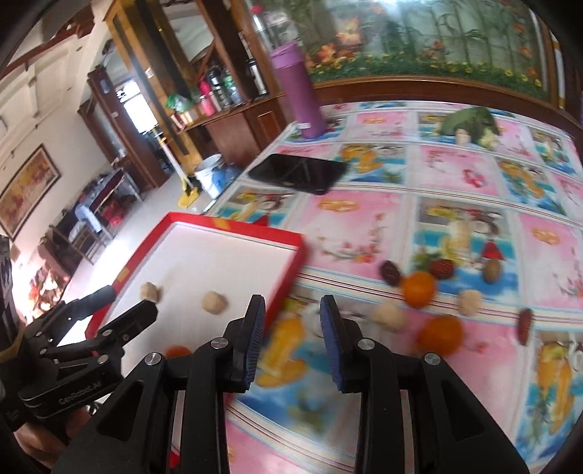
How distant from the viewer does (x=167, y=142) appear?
1900 mm

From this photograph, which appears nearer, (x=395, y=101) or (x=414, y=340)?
(x=414, y=340)

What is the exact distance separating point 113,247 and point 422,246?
3.403 meters

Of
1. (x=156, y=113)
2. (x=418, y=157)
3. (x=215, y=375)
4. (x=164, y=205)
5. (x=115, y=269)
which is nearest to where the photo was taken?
(x=215, y=375)

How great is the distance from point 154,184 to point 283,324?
3.835 meters

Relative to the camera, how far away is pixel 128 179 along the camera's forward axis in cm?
284.6

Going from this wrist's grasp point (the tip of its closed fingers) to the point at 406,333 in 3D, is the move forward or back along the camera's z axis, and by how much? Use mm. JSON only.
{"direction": "forward", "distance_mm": 21}

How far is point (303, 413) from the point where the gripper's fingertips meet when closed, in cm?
9.2

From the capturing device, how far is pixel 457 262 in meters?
0.169

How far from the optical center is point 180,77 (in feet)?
4.786

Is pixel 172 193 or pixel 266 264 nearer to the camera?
pixel 266 264

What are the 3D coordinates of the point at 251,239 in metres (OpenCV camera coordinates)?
(-0.047, -0.006, 0.272)

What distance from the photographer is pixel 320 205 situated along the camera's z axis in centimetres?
28.6

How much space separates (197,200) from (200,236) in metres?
2.085

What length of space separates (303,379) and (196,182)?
2.432 metres

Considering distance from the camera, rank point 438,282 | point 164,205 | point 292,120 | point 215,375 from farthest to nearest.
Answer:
point 164,205, point 292,120, point 438,282, point 215,375

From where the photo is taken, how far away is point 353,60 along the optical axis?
891 millimetres

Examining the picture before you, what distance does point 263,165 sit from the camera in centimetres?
38.8

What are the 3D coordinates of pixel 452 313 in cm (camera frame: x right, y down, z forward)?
(13.5, 5.8, 14.3)

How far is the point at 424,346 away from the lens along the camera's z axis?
0.411ft

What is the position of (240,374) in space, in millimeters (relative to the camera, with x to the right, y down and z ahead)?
(-17, 45, 66)

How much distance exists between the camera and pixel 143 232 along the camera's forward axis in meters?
2.252

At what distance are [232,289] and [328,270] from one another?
10.3cm

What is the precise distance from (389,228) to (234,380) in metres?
0.214

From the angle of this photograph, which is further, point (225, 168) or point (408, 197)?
point (225, 168)

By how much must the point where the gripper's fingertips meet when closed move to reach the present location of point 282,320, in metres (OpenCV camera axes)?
(-0.008, 0.034, 0.068)

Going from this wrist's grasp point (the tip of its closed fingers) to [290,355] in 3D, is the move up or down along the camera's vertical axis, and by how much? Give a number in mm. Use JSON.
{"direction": "down", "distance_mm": 57}
